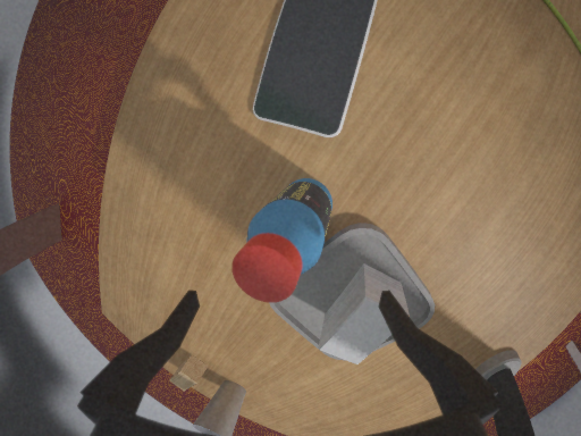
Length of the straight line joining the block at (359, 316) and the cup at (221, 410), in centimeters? 31.2cm
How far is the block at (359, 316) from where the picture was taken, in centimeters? 16.6cm
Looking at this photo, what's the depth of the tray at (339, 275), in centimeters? 21.6cm
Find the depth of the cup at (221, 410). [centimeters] 28.4cm
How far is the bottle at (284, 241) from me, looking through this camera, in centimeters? 10.4cm
